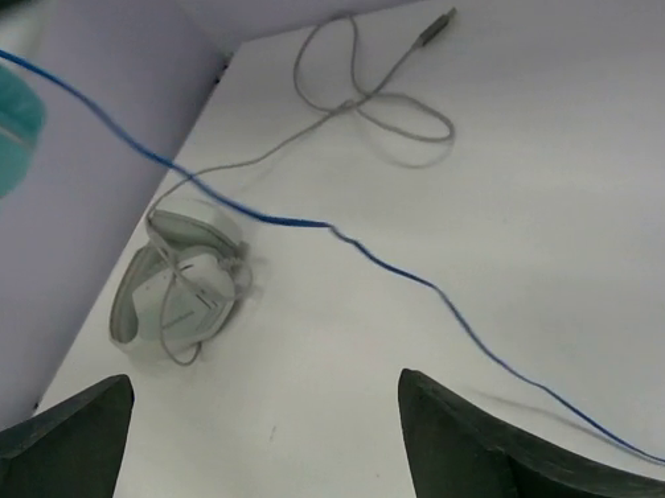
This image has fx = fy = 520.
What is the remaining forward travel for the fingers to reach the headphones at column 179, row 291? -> 26.4 cm.
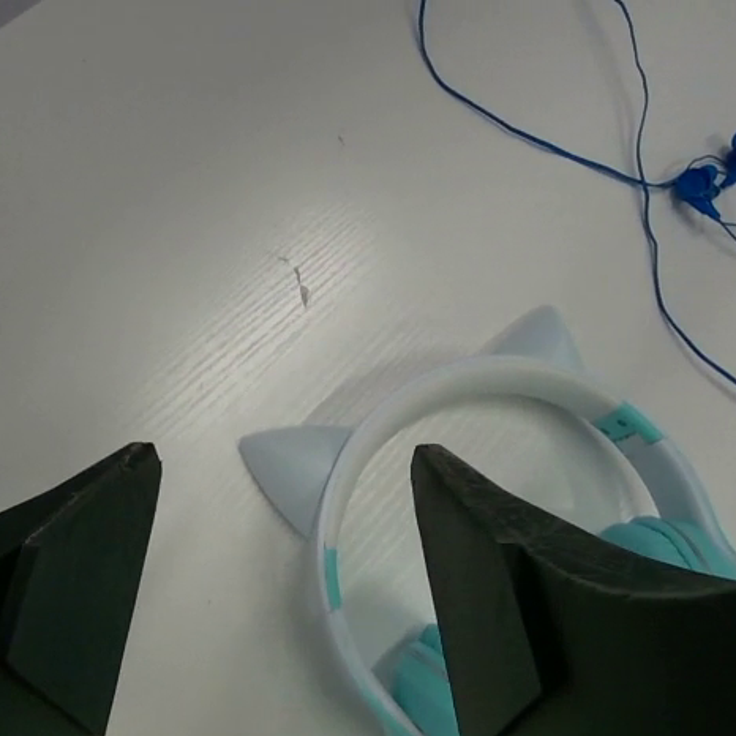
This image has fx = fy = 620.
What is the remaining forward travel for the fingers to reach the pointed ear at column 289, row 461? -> 6.8 cm.
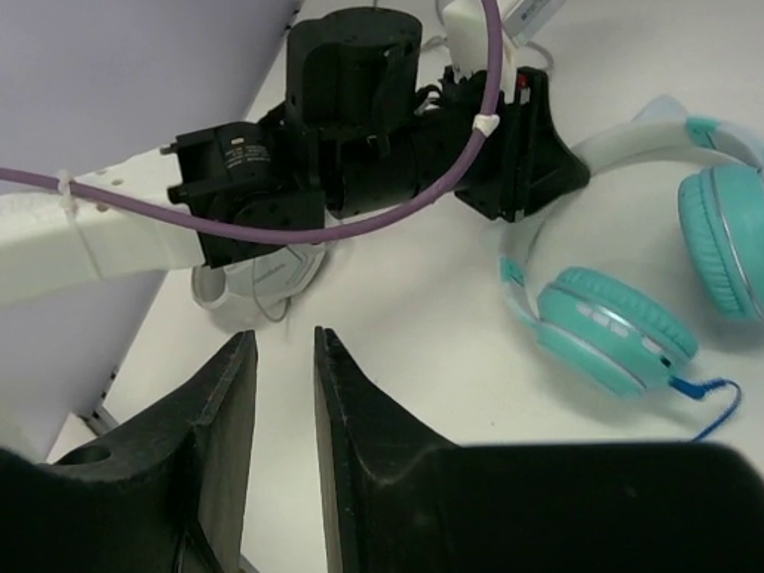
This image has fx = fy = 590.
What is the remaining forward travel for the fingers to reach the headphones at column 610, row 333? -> 9.2 cm.
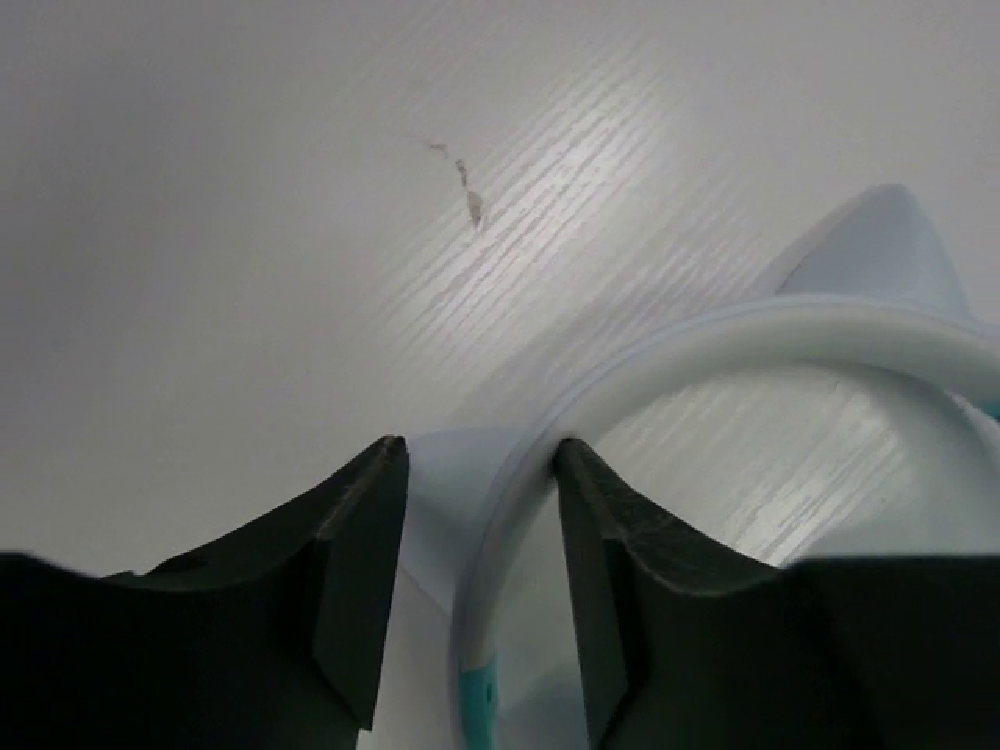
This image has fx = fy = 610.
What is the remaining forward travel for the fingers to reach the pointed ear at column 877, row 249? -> 4.9 cm.
